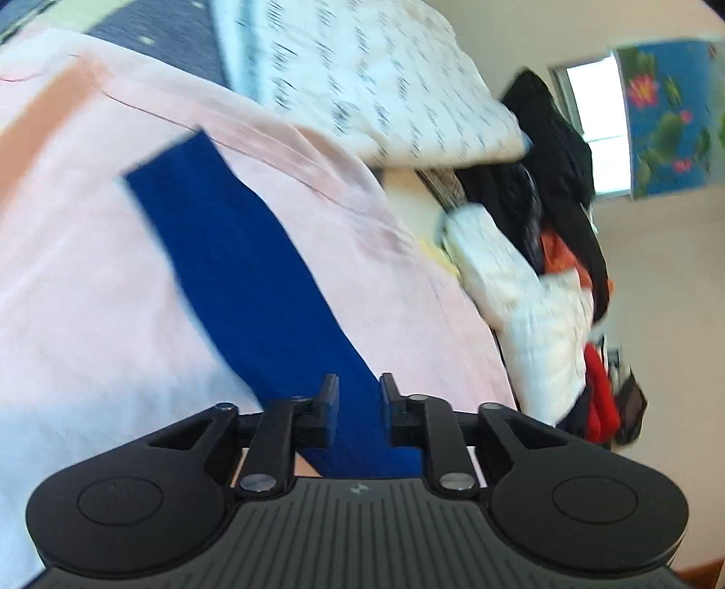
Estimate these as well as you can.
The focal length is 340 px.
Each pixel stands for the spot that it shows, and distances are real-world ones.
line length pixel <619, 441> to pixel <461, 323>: 70.7 inches
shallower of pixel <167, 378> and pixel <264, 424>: pixel <264, 424>
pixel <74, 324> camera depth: 4.0 inches
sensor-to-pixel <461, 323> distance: 17.4 inches
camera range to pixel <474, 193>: 22.7 inches
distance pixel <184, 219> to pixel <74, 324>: 3.2 inches
